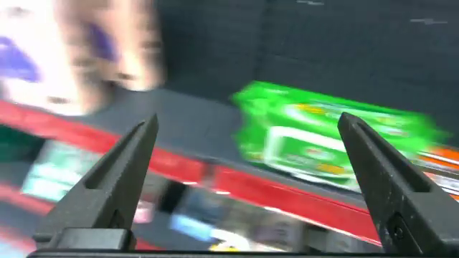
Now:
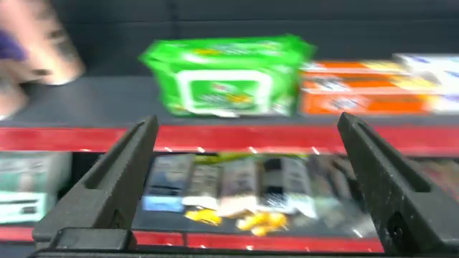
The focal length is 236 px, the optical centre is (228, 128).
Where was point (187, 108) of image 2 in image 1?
[266, 160]
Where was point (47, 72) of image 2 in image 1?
[129, 77]
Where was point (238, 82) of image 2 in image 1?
[337, 153]
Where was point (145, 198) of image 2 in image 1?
[177, 216]
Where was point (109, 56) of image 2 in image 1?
[188, 73]
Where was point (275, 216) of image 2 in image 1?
out of view
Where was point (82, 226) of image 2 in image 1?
on the gripper
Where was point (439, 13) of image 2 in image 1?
out of view
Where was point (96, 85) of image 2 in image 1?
[171, 101]
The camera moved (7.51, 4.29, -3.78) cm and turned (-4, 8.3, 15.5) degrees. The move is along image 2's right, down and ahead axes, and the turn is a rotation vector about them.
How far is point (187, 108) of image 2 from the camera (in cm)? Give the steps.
Match in image 1: (266, 160)
Lens distortion: small
Without the rotation = (266, 160) rotated by (4, -8.3, -15.5) degrees = (237, 137)
Parallax in x = 237 - 187 = 50 px
Pixels from centre = 237 - 228 = 9 px
Depth = (focal length · move right - pixels from centre · move ahead) / parallax = (236 · 7.51 - 9 · (-3.78)) / 50 = (1772.36 - (-34.02)) / 50 = 1806.38 / 50 = 36.1 cm
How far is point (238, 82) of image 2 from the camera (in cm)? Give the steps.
Match in image 1: (337, 153)
Lens distortion: small
Without the rotation = (337, 153) rotated by (4, -8.3, -15.5) degrees = (299, 112)
Parallax in x = 299 - 238 = 61 px
Pixels from centre = 299 - 228 = 71 px
Depth = (focal length · move right - pixels from centre · move ahead) / parallax = (236 · 7.51 - 71 · (-3.78)) / 61 = (1772.36 - (-268.38)) / 61 = 2040.74 / 61 = 33.5 cm
